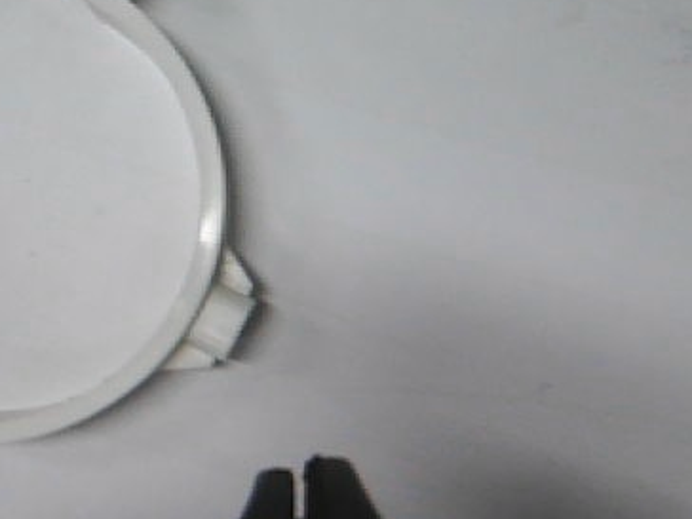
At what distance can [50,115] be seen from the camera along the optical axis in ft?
0.783

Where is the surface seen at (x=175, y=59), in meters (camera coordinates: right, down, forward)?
(-0.041, -0.048, 0.226)

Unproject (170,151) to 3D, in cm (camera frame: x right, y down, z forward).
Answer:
(-4.5, -2.8, 24.0)

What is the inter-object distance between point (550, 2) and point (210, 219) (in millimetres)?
104

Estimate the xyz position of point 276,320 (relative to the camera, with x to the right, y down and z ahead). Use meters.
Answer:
(-0.018, 0.016, 0.241)

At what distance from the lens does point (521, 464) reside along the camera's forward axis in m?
0.245

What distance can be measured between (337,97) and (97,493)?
11.9 centimetres

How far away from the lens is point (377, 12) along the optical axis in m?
0.244

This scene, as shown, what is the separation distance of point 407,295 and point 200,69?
7.9 centimetres

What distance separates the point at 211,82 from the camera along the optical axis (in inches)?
9.50

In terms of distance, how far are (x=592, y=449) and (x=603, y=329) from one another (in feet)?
0.102

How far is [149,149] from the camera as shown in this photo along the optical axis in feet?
0.788

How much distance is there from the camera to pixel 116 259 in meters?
0.239

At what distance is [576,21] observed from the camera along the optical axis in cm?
24.7

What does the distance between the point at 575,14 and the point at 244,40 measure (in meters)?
0.085

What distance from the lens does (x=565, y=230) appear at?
247mm

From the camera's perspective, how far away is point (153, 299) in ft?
0.786

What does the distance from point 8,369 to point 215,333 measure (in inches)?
2.24

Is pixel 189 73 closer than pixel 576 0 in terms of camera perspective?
Yes
